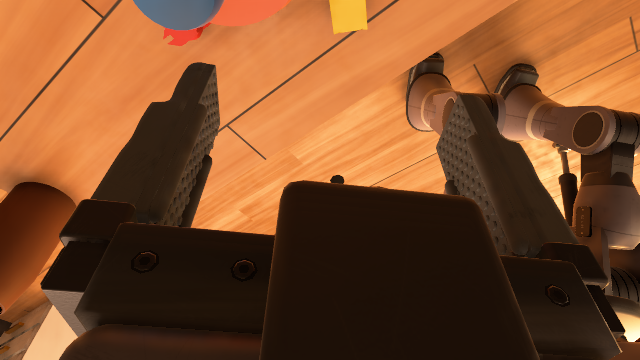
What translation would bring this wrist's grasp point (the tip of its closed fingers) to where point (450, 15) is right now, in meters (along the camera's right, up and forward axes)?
(0.103, 0.109, 0.159)

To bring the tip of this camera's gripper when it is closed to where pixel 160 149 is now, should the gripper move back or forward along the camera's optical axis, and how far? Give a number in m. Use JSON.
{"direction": "back", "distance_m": 0.052}

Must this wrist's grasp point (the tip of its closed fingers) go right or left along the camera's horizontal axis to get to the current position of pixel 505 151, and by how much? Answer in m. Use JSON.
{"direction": "right", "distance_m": 0.054}

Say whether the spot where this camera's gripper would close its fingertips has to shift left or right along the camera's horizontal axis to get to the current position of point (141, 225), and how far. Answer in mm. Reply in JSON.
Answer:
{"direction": "left", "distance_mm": 41}

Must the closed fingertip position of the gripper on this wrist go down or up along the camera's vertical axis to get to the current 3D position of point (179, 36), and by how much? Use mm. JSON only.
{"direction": "up", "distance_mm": 86}

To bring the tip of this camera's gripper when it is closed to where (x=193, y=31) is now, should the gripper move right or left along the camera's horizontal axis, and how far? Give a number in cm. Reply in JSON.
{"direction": "left", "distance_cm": 10.7}

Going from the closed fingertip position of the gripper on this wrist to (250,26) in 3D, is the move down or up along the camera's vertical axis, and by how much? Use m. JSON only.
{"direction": "up", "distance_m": 0.103}

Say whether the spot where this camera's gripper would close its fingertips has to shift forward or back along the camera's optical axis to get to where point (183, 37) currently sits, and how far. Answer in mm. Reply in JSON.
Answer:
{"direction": "forward", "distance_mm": 145}

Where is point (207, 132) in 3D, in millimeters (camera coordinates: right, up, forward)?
(-41, 17, 137)

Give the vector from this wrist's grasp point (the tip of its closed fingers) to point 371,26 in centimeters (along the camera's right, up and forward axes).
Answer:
(3.8, 10.2, 16.6)

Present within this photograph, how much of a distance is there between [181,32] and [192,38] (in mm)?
12

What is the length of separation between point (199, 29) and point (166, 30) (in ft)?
0.083

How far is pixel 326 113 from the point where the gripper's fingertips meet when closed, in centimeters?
23.2

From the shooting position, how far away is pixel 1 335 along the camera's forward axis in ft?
7.966

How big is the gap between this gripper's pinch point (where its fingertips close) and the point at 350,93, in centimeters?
22.0

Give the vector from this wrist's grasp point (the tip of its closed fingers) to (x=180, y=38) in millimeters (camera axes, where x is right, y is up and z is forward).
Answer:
(-118, 84, 146)

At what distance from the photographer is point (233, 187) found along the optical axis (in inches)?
61.85

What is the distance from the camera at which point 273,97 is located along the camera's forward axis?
372 mm

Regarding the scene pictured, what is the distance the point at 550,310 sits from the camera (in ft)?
0.232
